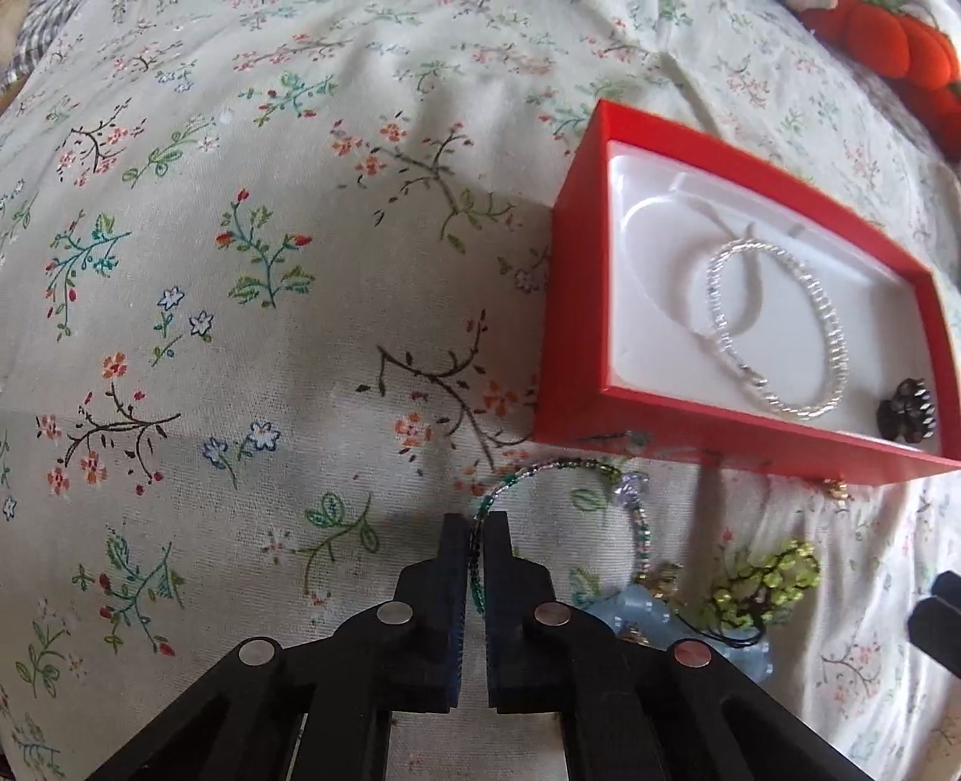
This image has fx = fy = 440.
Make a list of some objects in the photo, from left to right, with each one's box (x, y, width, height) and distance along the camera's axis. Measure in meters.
green beaded jewelry: [469, 457, 182, 158]; 0.136 m
red box: [533, 100, 428, 385]; 0.093 m
green beaded jewelry: [681, 539, 140, 108]; 0.124 m
silver beaded bracelet: [707, 239, 142, 181]; 0.122 m

